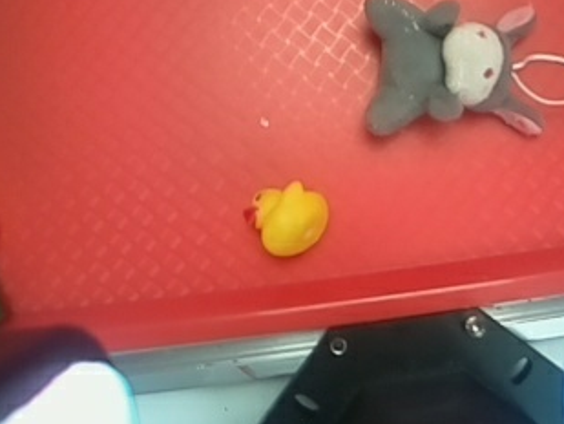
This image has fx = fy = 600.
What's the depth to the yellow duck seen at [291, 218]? Somewhere near 25.4 centimeters.
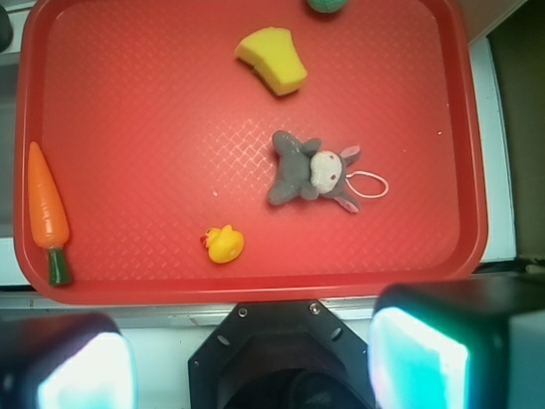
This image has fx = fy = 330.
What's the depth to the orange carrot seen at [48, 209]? Somewhere near 25.8 centimeters.
